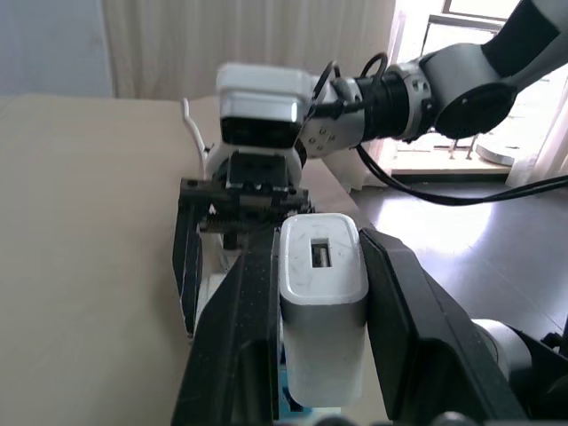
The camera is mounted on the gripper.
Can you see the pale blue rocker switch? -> No.
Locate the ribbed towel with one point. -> I can't find the ribbed towel in this picture.
the depth at the white charger in meters? Roughly is fine. -> 0.08 m.
